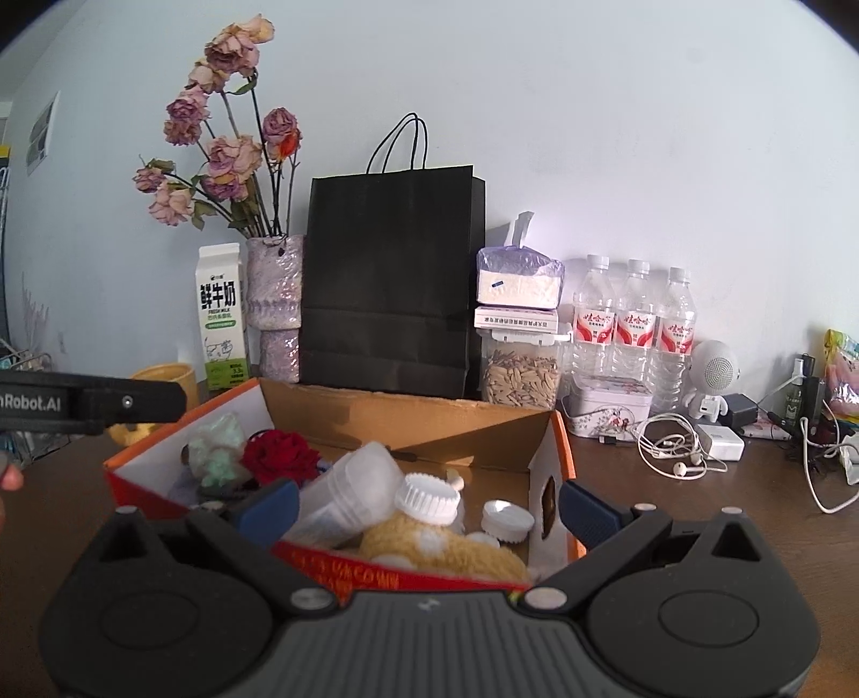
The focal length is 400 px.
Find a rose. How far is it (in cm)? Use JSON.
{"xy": [174, 204], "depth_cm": 46.5}
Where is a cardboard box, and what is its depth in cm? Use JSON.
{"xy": [511, 454], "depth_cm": 38.9}
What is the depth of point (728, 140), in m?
0.400
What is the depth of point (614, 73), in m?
0.422
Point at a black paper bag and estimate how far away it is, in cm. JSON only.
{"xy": [392, 243], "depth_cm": 51.0}
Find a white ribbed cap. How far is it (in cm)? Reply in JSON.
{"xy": [424, 497], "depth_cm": 23.3}
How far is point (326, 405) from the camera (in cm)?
41.5
